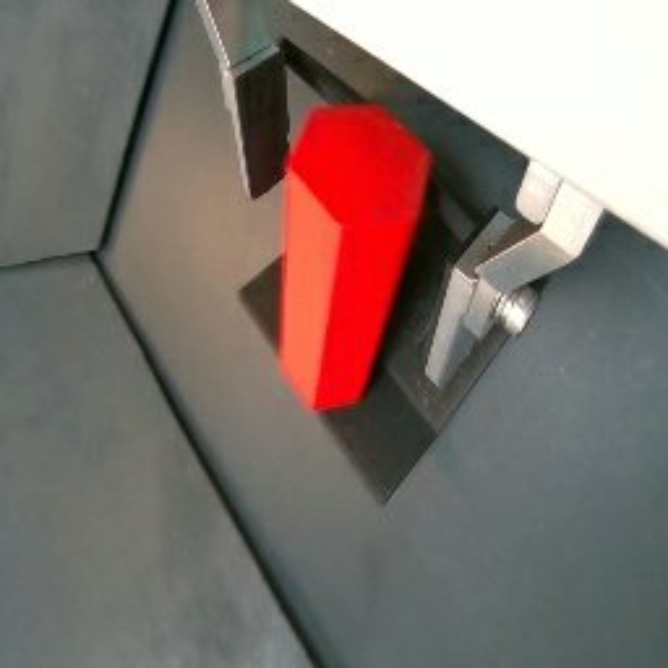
The surface at (484, 434) appears at a camera distance of 204 mm.
Measured from the camera, the surface at (418, 491) is 225 mm away.
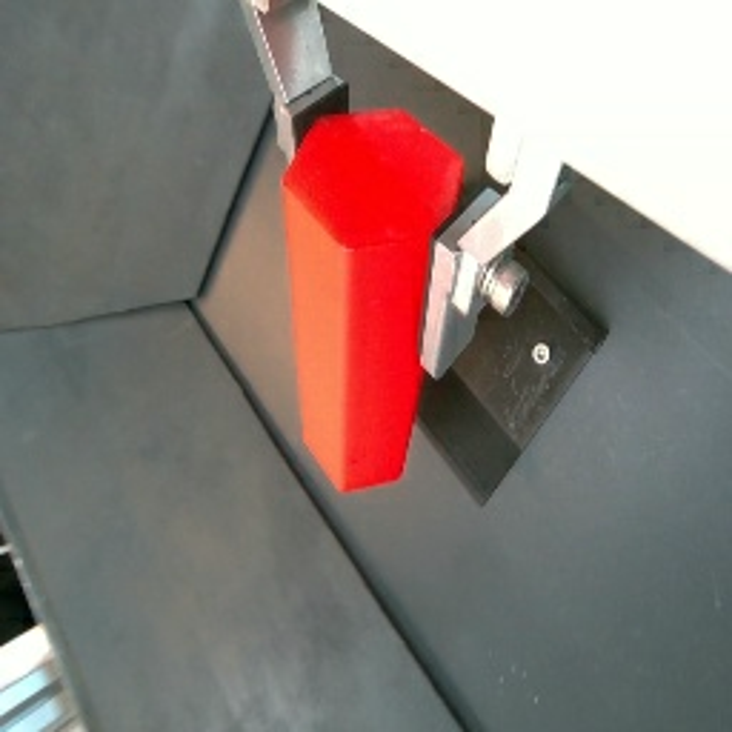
The surface at (224, 430) appears at a camera distance of 402 mm.
Measured from the camera, the surface at (150, 504) is 377 mm away.
